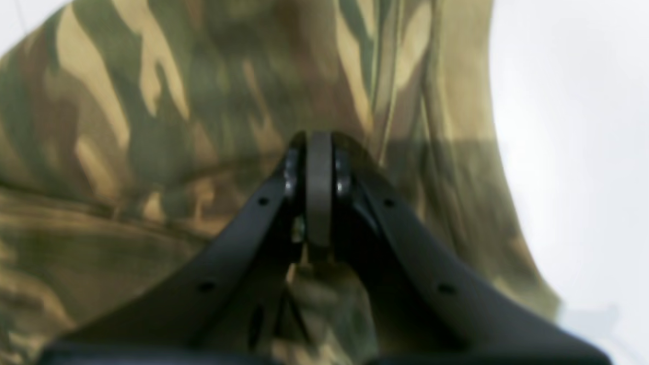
the depth at the point at (x=247, y=33)? Report lengths in centimeters.
=> 9.9
Tell me the distance between the point at (x=247, y=33) and the point at (x=210, y=163). Report lengths in centimeters.
=> 4.7
I need to know if the point at (x=234, y=23) is closer than 22 cm to the camera. Answer yes or no.
=> Yes.
Along the viewing direction, how far away is the point at (x=210, y=163)? Report lengths in centimeters.
=> 11.0
How far is the point at (x=240, y=80) from me, looking through this camera? Report lengths in centimeters.
=> 10.3
From the camera, how far is the point at (x=582, y=202)? Report lengths in centimeters.
=> 10.6
